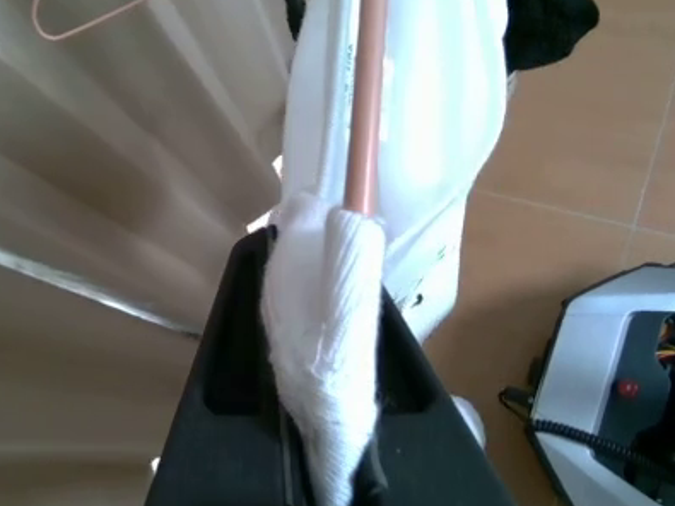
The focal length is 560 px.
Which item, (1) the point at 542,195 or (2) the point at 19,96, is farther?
(1) the point at 542,195

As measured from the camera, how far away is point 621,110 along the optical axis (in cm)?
143.5

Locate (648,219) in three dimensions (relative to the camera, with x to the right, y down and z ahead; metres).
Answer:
(0.678, -0.072, 1.346)

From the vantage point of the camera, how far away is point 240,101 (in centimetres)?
125.0

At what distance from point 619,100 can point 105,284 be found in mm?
1260

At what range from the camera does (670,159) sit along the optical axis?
137.8 centimetres

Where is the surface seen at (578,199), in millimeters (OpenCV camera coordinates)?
(548, -124, 1388)

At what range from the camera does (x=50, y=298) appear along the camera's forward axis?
0.758m

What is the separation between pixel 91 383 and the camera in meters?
0.926

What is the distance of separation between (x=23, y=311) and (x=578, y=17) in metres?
1.123

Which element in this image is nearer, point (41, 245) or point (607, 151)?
point (41, 245)

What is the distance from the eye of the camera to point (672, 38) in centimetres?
146.6

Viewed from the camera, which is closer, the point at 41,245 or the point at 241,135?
the point at 41,245

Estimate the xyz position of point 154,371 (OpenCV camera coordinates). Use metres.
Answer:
(-0.385, 0.250, 1.126)

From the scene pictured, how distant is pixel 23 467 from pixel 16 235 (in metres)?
0.383

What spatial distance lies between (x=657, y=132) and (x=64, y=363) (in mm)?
1369

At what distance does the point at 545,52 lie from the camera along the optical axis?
1.147m

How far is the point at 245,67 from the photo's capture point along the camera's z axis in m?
1.175

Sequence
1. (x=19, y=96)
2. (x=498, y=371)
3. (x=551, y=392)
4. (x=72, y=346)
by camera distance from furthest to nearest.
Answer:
(x=498, y=371), (x=551, y=392), (x=72, y=346), (x=19, y=96)

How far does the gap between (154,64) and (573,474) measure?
3.151 feet

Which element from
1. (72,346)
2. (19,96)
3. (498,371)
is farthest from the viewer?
(498,371)

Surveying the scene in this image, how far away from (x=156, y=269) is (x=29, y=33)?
1.606ft

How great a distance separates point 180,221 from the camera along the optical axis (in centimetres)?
104.2
